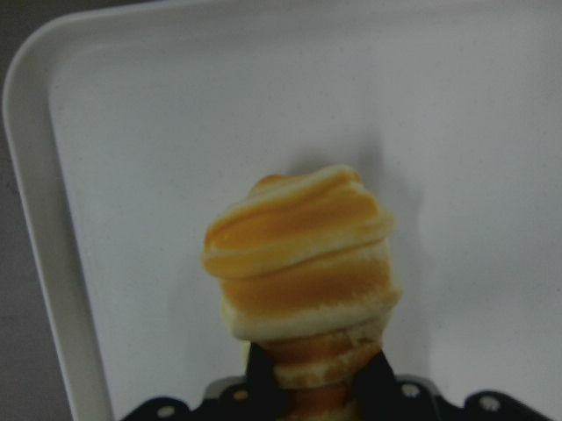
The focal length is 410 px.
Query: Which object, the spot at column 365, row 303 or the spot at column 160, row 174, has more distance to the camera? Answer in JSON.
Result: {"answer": "spot at column 160, row 174"}
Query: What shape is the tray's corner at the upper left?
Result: It is rounded.
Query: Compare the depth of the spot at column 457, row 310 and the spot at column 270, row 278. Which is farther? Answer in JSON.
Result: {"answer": "spot at column 457, row 310"}
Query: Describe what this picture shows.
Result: A dark gripper at the bottom of the view holds a golden-brown and cream, ridged item that looks like a bread roll or pastry above a white tray on a dark grey surface.
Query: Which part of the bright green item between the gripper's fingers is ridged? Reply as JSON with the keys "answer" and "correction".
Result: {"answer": "The ridges run across its visible surface.", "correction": "The item isn't bright green; it is golden-brown and cream."}
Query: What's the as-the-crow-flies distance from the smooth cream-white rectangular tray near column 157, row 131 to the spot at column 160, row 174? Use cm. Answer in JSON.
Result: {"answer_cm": 1.7}
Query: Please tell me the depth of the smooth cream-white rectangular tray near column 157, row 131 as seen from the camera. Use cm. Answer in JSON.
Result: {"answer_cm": 15.4}
